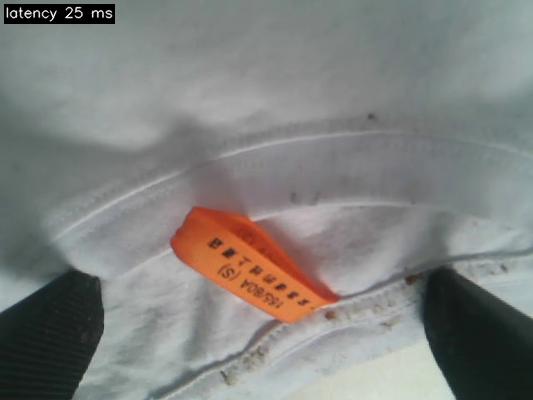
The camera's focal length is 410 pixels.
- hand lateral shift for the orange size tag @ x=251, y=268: 0.3 cm left
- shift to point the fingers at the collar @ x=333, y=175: 1.6 cm right; 4.1 cm up
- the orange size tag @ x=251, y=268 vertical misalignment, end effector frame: 1.6 cm up
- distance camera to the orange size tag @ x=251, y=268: 10.3 cm
